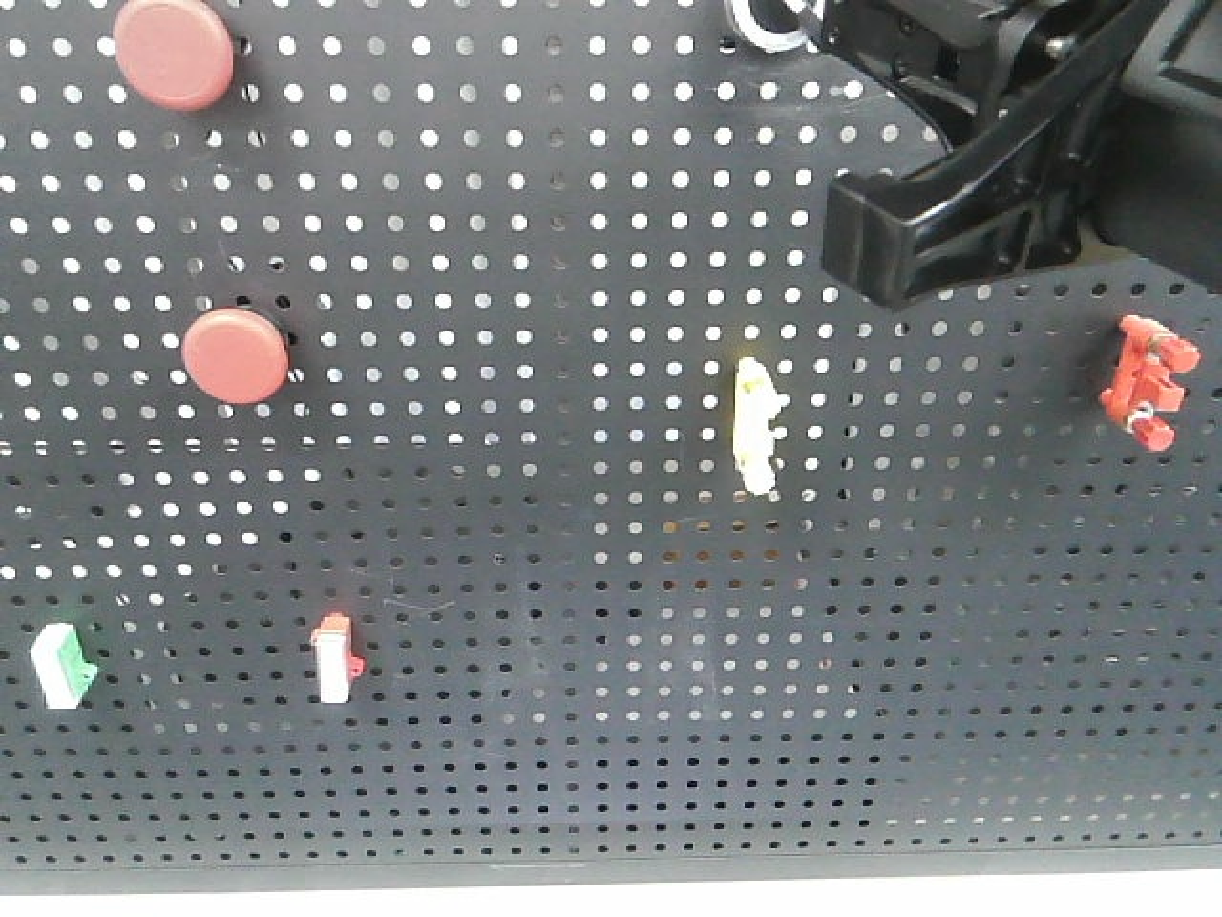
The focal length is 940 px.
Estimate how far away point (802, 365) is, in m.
0.397
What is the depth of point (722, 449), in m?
0.415
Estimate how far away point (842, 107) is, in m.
0.355
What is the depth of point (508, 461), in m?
0.416
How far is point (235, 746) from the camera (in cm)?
48.1
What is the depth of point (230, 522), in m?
0.424
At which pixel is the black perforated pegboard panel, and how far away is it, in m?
(440, 438), 0.407 m
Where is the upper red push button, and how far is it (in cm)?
(176, 54), 31.6 cm
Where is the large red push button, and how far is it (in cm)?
(235, 356), 36.4 cm
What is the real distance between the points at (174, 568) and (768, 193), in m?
0.312
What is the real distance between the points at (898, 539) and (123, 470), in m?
0.349
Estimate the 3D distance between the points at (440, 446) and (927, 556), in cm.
23.3
